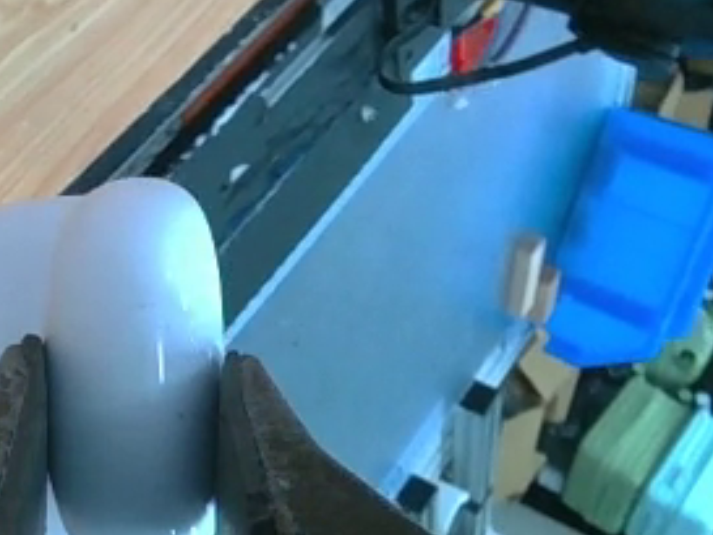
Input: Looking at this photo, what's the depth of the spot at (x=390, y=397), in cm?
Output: 83.0
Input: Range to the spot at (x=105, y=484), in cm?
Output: 13.4
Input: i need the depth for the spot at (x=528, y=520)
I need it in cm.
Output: 414.5
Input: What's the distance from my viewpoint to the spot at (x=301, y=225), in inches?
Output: 23.1
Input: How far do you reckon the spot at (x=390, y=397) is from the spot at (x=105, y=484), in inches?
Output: 27.6
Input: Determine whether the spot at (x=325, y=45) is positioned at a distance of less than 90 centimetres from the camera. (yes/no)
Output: Yes.
